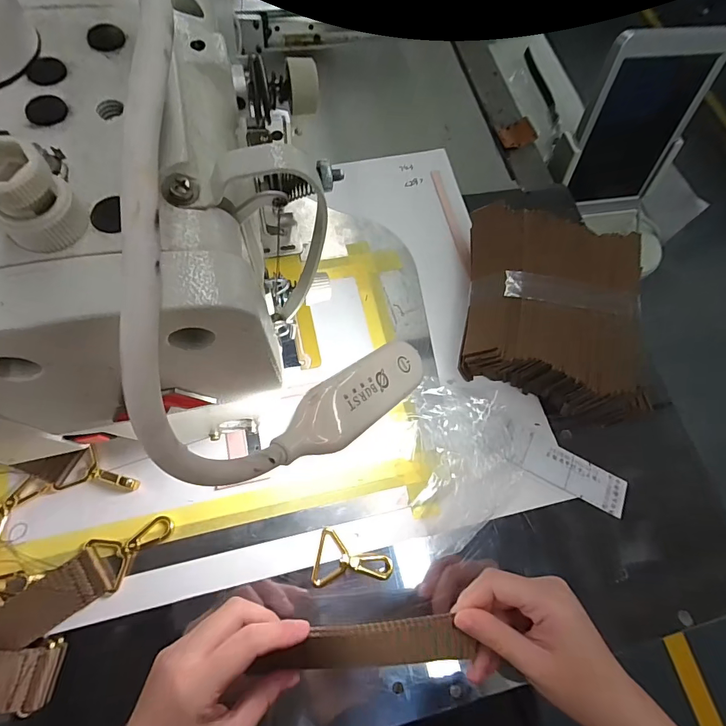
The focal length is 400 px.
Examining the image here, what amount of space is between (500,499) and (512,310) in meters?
0.162

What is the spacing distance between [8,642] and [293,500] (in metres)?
0.216

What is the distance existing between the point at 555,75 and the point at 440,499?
0.723 metres

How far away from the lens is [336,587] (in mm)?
362

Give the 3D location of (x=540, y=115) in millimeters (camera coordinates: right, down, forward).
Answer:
(297, -416, 688)

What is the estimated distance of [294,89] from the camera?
160mm

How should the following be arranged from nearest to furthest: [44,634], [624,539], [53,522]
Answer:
[44,634]
[53,522]
[624,539]

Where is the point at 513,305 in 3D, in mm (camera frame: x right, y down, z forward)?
(129, -50, 353)

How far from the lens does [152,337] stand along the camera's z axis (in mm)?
99

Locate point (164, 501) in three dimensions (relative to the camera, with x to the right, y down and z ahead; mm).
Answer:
(-162, 113, 323)

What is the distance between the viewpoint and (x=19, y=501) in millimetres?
306

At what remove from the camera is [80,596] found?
0.949ft

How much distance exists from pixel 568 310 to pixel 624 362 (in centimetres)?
5.9

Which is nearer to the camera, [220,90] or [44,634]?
[220,90]

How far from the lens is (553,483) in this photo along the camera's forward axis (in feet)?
1.190

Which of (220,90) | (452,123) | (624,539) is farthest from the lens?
(452,123)

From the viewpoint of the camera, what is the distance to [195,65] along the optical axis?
0.469 feet

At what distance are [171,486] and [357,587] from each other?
0.185 m

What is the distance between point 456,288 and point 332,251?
13.4 cm

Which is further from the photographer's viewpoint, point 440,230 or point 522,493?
point 440,230

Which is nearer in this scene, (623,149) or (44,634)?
(44,634)

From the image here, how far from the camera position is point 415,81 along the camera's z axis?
531 mm

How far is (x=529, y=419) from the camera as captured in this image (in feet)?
1.264
